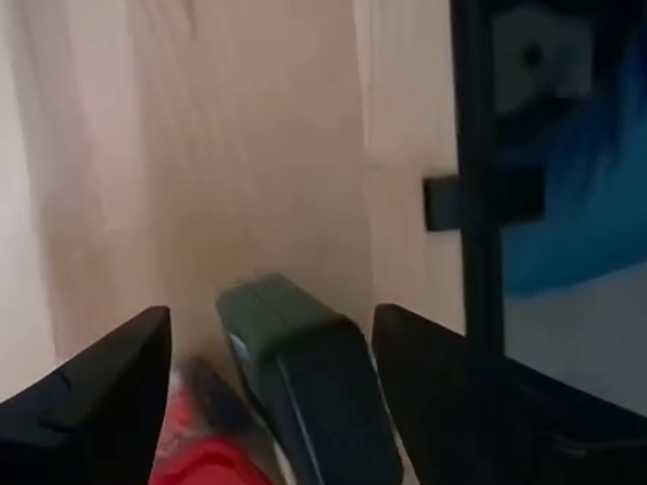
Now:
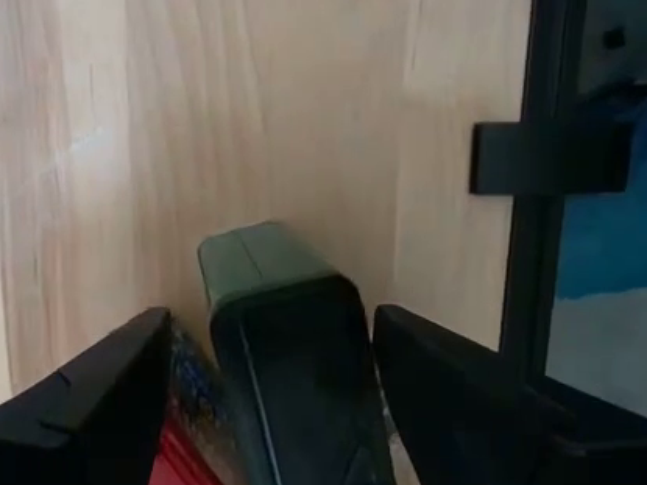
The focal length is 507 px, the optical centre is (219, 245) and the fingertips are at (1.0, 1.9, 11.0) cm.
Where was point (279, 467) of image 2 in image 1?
[319, 464]
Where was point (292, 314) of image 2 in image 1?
[316, 350]
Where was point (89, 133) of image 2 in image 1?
[118, 216]
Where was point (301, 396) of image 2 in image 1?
[330, 409]
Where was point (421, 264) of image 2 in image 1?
[396, 291]
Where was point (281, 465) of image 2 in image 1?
[320, 463]
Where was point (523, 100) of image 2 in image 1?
[457, 153]
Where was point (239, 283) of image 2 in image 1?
[271, 331]
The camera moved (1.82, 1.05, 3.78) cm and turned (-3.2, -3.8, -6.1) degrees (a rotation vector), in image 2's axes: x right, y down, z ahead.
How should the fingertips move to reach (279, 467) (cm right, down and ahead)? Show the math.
Same point in image 1: (319, 464)
Lens distortion: small
Without the rotation = (319, 464) rotated by (3.2, 3.8, 6.1) degrees = (329, 445)
Disparity in x = 329 − 279 = 50 px
Pixels from centre = 329 − 219 = 110 px
Depth = (focal length × move right − pixels from centre × move ahead) ÷ disparity = (507 × 1.82 − 110 × 3.78) ÷ 50 = (922.74 − 415.8) ÷ 50 = 506.94 ÷ 50 = 10.1 cm
Right of the camera = (x − centre x) × depth ÷ focal length = (279 − 219) × 10.1 ÷ 507 = 1.2 cm
Down from the camera = (y − centre y) × depth ÷ focal length = (467 − 245) × 10.1 ÷ 507 = 4.4 cm
From the fingertips = (right, down, depth) − fingertips = (1.2, 4.4, 10.1) − (1.0, 1.9, 11.0) = (0.2, 2.5, -0.9) cm
Would the fingertips close on that exact spot? no
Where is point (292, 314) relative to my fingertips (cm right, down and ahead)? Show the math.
Same point in image 1: (316, 350)
Lens distortion: small
Without the rotation = (316, 350) rotated by (3.2, 3.8, 6.1) degrees = (340, 334)
Disparity in x = 340 − 292 = 48 px
Pixels from centre = 340 − 219 = 121 px
Depth = (focal length × move right − pixels from centre × move ahead) ÷ disparity = (507 × 1.82 − 121 × 3.78) ÷ 48 = (922.74 − 457.38) ÷ 48 = 465.36 ÷ 48 = 9.7 cm
Right of the camera = (x − centre x) × depth ÷ focal length = (292 − 219) × 9.7 ÷ 507 = 1.4 cm
Down from the camera = (y − centre y) × depth ÷ focal length = (314 − 245) × 9.7 ÷ 507 = 1.3 cm
From the fingertips = (right, down, depth) − fingertips = (1.4, 1.3, 9.7) − (1.0, 1.9, 11.0) = (0.4, -0.6, -1.3) cm
Would the fingertips close on that exact spot? yes
